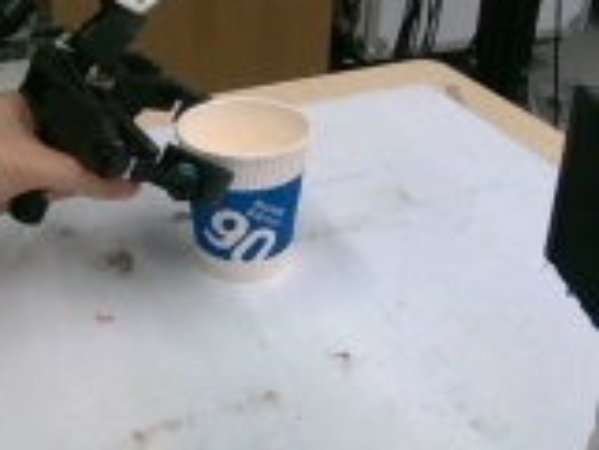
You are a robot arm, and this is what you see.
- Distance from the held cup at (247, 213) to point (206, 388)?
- about 10.6 cm
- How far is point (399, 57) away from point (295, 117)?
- about 106.2 cm
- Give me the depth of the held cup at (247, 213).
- about 46.8 cm
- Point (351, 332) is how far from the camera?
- about 45.9 cm
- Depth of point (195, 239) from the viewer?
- about 49.5 cm
